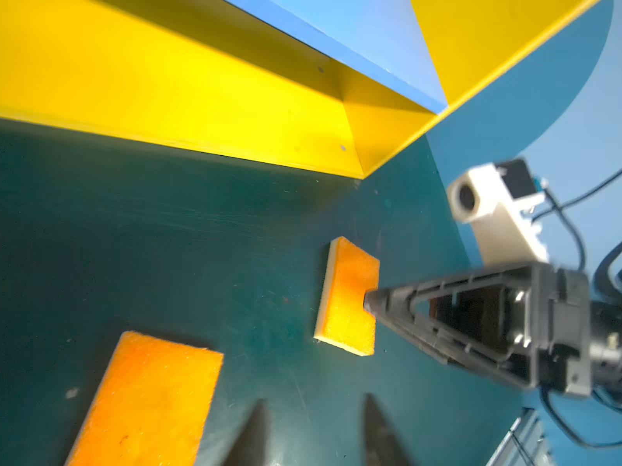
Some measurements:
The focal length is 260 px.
Which of the spot at (579, 88) or the spot at (336, 188) is the shorter distance from the camera?
The spot at (336, 188) is the nearer one.
I'd like to know the distance between the spot at (336, 188) and the spot at (349, 415). Report lengths in cm.
Straight line: 25 cm.
I'm checking: the spot at (189, 73) further than 20 cm from the camera?
Yes.
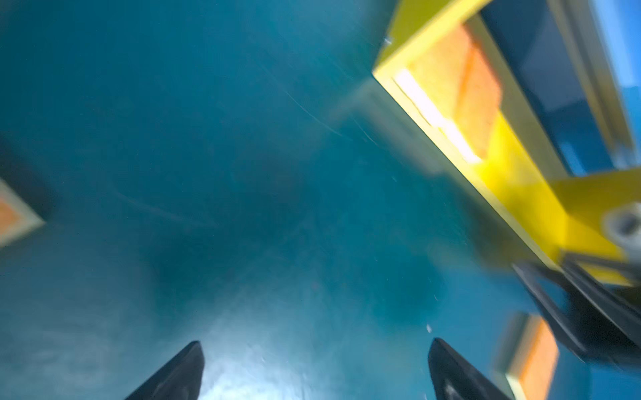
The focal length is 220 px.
Which of the spot at (230, 37) or the spot at (62, 222) is the shorter distance from the camera?
The spot at (62, 222) is the nearer one.
I'd like to know the distance between the spot at (443, 307) and the spot at (115, 332). Report lengths in cm.
Straight line: 28 cm.
I'm checking: the spot at (566, 64) further than 20 cm from the camera?
Yes.
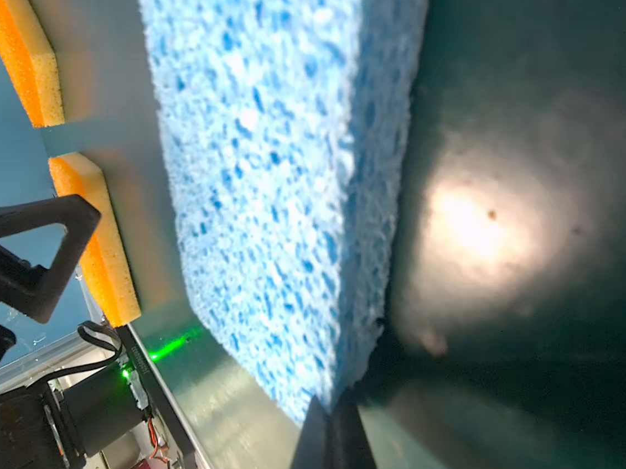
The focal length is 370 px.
Which of the spot at (131, 197) or the spot at (203, 219) is the shorter distance from the camera?
The spot at (203, 219) is the nearer one.
I'd like to know the distance between the spot at (131, 197) and the spot at (275, 133). Report lengths in cm.
Straight line: 18 cm.
I'm checking: the spot at (293, 181) further than 4.6 cm from the camera?
Yes.
